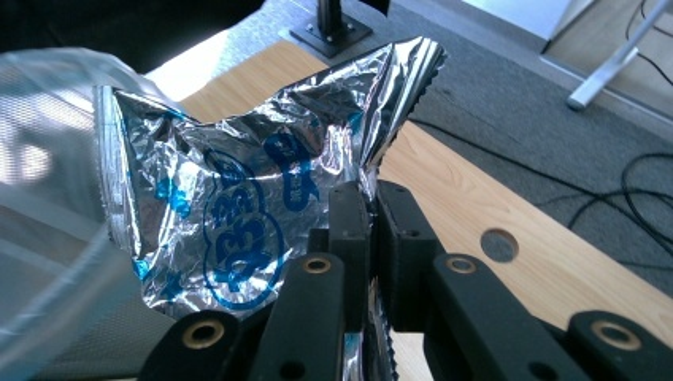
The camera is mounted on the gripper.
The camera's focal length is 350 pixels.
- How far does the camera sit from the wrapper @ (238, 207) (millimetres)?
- 151 mm.
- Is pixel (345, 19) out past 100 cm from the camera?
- Yes.
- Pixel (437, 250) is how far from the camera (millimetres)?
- 77 mm.
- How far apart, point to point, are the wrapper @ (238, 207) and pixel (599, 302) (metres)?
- 0.469 m.
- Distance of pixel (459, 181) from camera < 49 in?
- Yes.
